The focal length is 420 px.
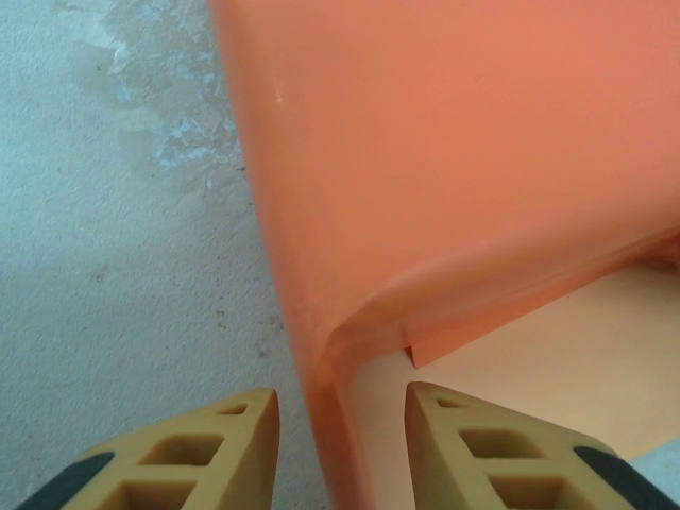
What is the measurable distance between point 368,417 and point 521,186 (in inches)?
3.18

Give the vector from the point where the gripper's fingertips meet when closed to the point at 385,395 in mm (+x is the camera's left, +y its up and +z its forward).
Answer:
(-15, -11, 35)

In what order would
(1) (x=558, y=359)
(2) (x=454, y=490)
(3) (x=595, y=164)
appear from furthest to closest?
(1) (x=558, y=359) > (3) (x=595, y=164) > (2) (x=454, y=490)

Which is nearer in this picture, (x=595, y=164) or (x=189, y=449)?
(x=189, y=449)

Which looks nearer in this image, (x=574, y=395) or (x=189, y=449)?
(x=189, y=449)

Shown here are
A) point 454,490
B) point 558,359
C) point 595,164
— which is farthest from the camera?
point 558,359

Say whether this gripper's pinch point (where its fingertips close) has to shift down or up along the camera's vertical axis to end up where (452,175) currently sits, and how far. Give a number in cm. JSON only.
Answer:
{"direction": "up", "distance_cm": 5.5}

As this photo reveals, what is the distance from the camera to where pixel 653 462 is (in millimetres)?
132

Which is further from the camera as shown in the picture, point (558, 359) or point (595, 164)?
point (558, 359)

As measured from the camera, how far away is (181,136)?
5.95 inches

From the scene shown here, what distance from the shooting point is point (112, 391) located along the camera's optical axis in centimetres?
12.4

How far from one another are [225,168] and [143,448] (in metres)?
0.103

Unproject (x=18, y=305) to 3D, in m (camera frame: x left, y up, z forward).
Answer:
(0.099, -0.017, 0.128)

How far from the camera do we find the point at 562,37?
13.1 cm

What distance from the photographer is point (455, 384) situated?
13.2 centimetres

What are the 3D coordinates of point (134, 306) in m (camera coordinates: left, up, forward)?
(0.064, -0.017, 0.132)

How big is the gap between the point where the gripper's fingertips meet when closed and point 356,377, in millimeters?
36

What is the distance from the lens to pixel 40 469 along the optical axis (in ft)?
0.380

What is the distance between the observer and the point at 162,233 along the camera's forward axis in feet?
0.458

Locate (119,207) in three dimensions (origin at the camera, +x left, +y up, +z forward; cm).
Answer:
(7.4, 1.5, 14.1)

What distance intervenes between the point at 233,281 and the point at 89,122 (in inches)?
3.16

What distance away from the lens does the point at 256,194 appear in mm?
138

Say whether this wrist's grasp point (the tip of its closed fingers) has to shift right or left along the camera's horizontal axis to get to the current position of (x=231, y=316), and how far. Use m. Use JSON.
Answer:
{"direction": "left", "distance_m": 0.035}

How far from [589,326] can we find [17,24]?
0.240m

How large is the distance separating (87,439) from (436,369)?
0.350ft

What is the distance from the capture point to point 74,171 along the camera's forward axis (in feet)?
0.470

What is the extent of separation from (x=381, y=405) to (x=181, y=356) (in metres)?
0.064
